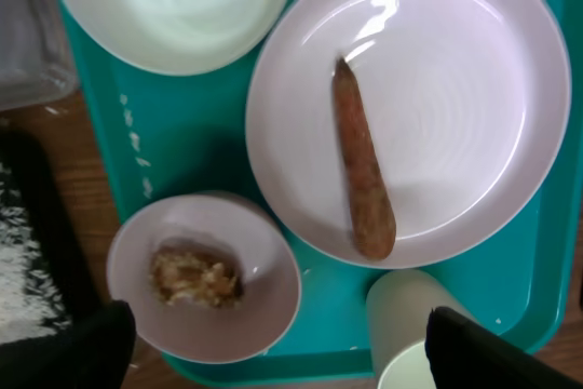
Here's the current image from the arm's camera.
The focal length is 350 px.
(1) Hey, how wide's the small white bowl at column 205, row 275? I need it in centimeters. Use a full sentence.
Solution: The width of the small white bowl at column 205, row 275 is 11.9 cm.
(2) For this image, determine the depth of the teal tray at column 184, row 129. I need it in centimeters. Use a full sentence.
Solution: The camera is separated from the teal tray at column 184, row 129 by 23.4 cm.
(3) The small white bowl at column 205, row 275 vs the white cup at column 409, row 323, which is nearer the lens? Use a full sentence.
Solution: In the comparison between the small white bowl at column 205, row 275 and the white cup at column 409, row 323, the closer to the camera is the white cup.
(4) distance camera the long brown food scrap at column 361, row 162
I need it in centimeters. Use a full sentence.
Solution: From the lens, the long brown food scrap at column 361, row 162 is about 21.6 cm away.
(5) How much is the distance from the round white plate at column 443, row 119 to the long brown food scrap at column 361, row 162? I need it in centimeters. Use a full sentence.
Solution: Measured in 3D, the distance from the round white plate at column 443, row 119 to the long brown food scrap at column 361, row 162 is 6.0 cm.
